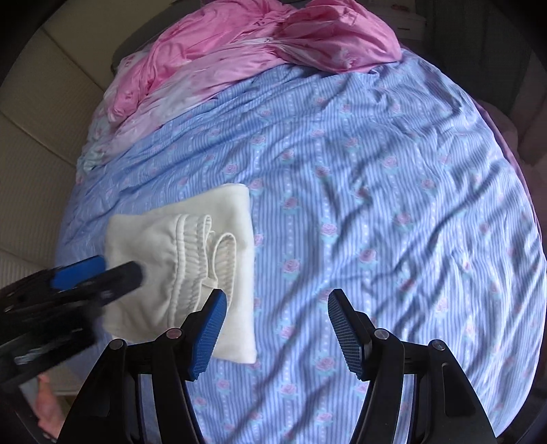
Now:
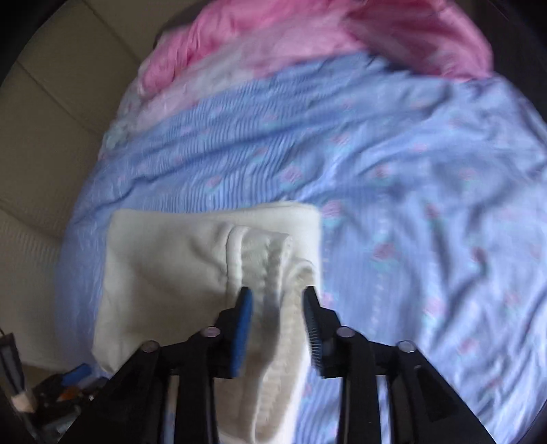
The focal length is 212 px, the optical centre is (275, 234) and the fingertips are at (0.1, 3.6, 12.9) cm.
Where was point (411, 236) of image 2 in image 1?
[307, 190]
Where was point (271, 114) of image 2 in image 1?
[216, 128]
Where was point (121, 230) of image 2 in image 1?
[116, 232]
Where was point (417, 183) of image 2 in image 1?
[312, 156]
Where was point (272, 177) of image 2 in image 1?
[219, 172]
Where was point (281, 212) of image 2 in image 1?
[222, 190]
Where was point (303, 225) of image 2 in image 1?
[236, 194]
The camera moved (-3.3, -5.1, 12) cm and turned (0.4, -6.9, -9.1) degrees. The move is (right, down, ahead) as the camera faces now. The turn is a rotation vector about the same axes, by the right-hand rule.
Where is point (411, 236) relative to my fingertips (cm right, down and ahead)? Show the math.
In image 1: (307, 190)
Lens distortion: too large to triangulate
Depth by eye ≈ 16.1 cm
Right of the camera ≈ 12.1 cm
Down from the camera ≈ 0.2 cm
From the fingertips = (right, down, depth) - fingertips = (12.1, 0.2, 16.1) - (0.1, 3.6, 12.9) = (12.0, -3.4, 3.2) cm
If I closed now, would that point be between the fingertips? no
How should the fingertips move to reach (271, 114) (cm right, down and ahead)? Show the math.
In image 1: (216, 128)
Lens distortion: too large to triangulate
Depth by eye ≈ 25.1 cm
Right of the camera ≈ -0.6 cm
Down from the camera ≈ -16.2 cm
From the fingertips = (right, down, depth) - fingertips = (-0.6, -16.2, 25.1) - (0.1, 3.6, 12.9) = (-0.7, -19.8, 12.2) cm
If I closed now, would that point be between the fingertips? no
